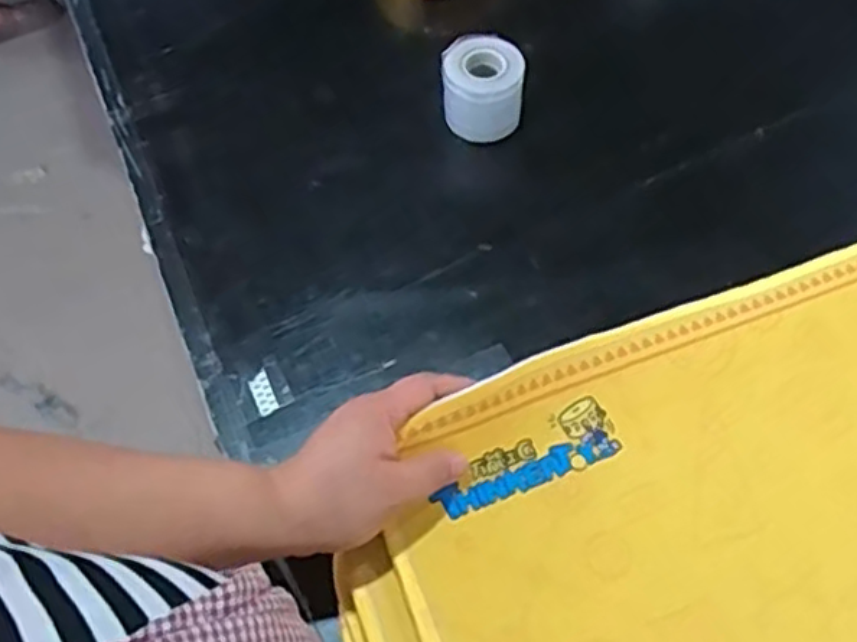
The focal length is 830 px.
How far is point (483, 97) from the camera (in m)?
0.68
